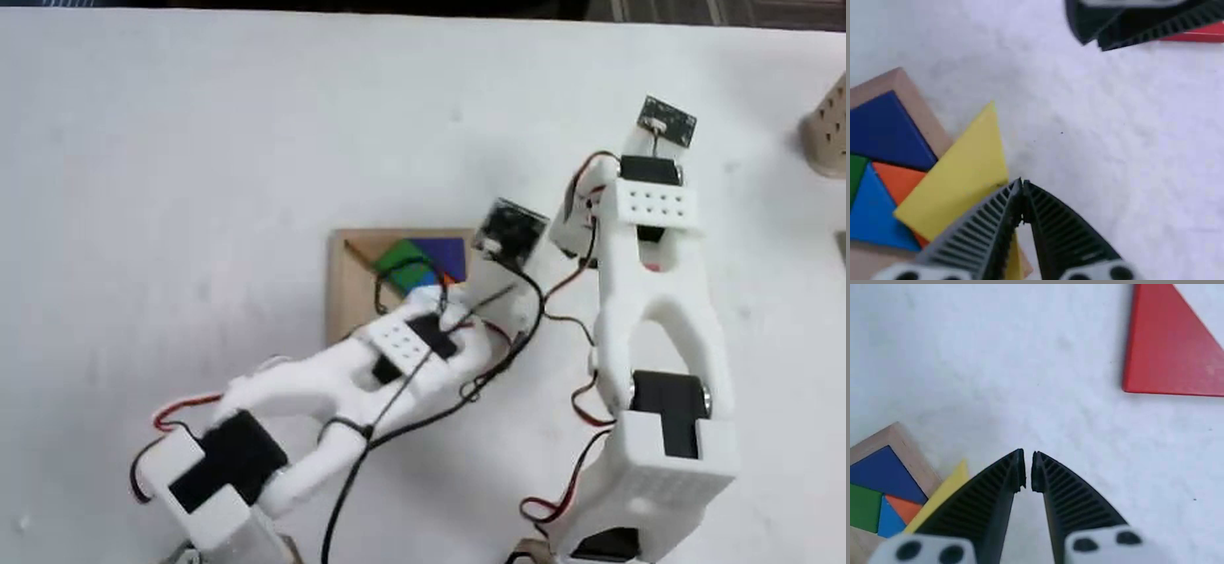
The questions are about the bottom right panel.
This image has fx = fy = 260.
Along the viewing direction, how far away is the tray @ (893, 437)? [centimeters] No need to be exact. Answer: 17
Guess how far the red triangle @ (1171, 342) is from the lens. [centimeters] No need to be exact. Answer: 13
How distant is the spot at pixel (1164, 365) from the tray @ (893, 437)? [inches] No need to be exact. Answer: 6
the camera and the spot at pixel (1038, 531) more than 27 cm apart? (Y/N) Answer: N
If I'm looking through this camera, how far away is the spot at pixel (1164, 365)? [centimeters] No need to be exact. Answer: 13
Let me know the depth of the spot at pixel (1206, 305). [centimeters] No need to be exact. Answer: 13
